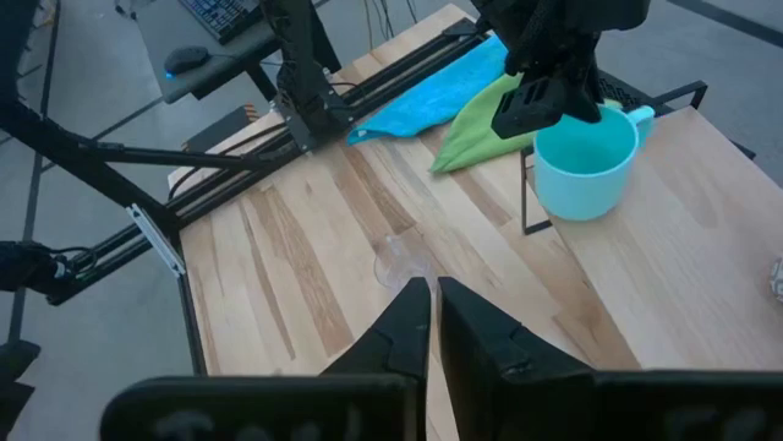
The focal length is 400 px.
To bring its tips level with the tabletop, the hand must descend 441 millimetres.
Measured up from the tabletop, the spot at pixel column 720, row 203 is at 149 millimetres.
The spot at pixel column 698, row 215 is 150 millimetres above the tabletop.
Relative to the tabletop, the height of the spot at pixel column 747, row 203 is 150 millimetres.
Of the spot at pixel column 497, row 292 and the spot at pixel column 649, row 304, the spot at pixel column 497, row 292 is lower.
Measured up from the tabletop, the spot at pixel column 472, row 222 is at 0 millimetres.
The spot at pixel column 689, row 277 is 150 millimetres above the tabletop.
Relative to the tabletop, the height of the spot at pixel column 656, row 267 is 150 millimetres.
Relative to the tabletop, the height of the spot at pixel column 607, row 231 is 150 millimetres.
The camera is 543 millimetres above the tabletop.
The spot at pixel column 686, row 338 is 150 millimetres above the tabletop.
